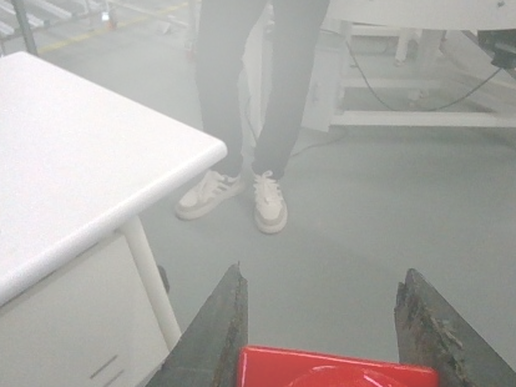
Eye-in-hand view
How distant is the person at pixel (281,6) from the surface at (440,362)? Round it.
about 139 centimetres
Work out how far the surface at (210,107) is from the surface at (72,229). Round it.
about 104 centimetres
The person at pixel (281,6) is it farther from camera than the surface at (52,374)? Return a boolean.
true
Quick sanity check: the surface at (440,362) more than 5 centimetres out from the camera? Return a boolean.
true
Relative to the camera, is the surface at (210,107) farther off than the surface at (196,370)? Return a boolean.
true
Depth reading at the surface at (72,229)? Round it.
about 53 centimetres
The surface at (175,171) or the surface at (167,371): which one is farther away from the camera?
the surface at (175,171)
